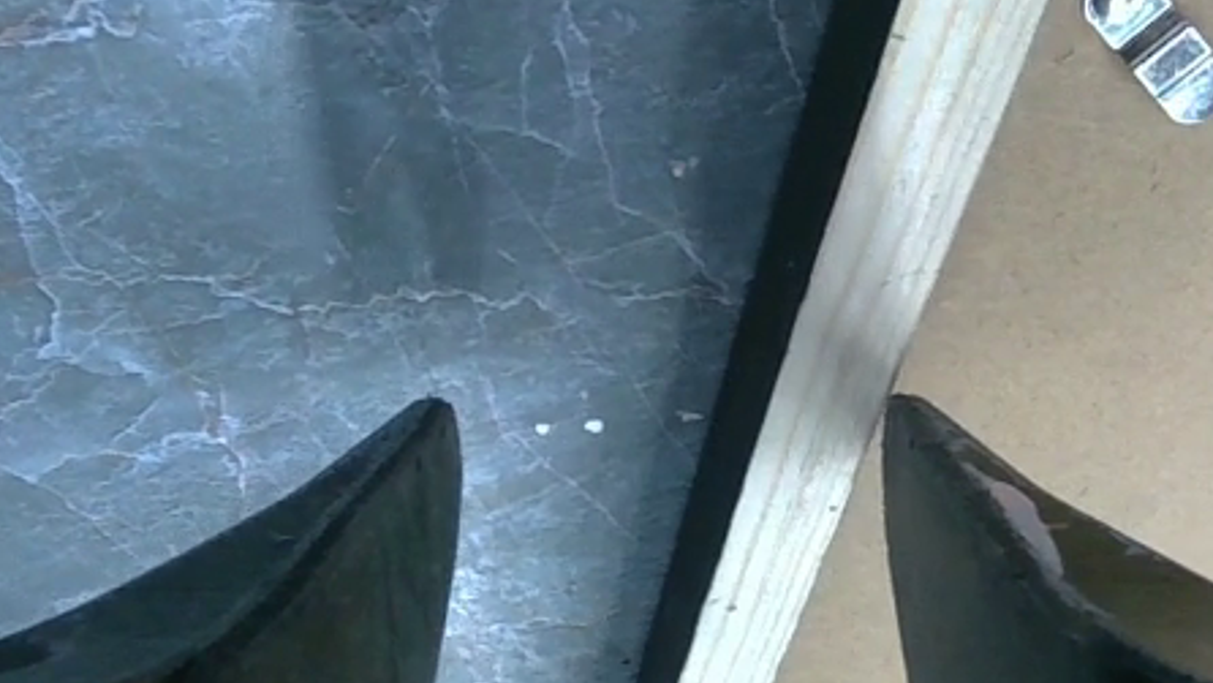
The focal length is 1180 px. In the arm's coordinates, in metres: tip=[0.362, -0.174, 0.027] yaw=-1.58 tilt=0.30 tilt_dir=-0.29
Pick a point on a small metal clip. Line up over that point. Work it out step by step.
Small metal clip: at (1140, 25)
Going straight down, the gripper lands at: (657, 341)
Offset right in the picture ≈ 0.057 m
Offset up in the picture ≈ 0.047 m
Picture right, in the arm's axes = (cos(yaw), sin(yaw)) = (cos(-1.58), sin(-1.58)) = (-0.009, -1.000)
Picture up, in the arm's axes = (-sin(yaw), cos(yaw)) = (1.000, -0.009)
Move = offset right × picture right + offset up × picture up = 0.057 × (-0.009, -1.000) + 0.047 × (1.000, -0.009) = (0.046, -0.057) m
New position = tip + move = (0.362, -0.174) + (0.046, -0.057) = (0.408, -0.231) m
Distance to move = √(0.046² + (-0.057)²) = 0.073 m
Lined up already (within 0.02 m)? 0.073 ≥ 0.02, so no
